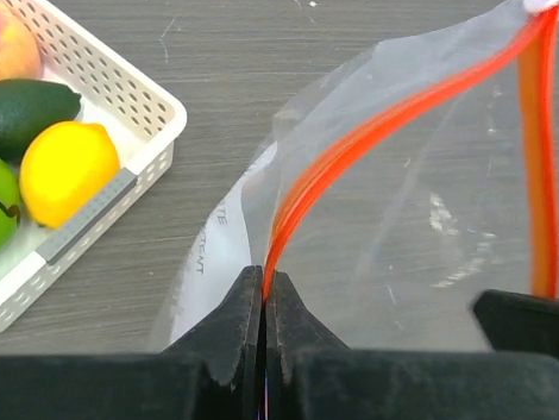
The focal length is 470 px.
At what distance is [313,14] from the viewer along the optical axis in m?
0.519

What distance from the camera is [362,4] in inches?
21.31

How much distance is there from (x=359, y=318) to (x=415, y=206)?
129 millimetres

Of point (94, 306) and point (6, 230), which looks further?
point (94, 306)

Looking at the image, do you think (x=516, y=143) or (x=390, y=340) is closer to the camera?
(x=390, y=340)

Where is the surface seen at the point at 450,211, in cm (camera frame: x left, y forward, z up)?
(-16.9, 46.6, -0.1)

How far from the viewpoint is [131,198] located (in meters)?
0.372

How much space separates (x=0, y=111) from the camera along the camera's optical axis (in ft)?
1.093

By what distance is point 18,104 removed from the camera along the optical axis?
13.37 inches

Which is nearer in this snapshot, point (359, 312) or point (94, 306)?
point (94, 306)

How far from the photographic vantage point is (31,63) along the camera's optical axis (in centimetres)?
37.7

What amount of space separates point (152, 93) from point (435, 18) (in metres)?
0.378

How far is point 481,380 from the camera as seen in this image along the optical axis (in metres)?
0.033

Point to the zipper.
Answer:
(399, 107)

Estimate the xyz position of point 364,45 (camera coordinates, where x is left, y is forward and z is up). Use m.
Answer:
(-0.092, 0.516, 0.179)

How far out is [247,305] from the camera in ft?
0.362

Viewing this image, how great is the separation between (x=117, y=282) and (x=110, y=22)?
0.264 meters

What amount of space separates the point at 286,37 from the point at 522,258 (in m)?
0.329
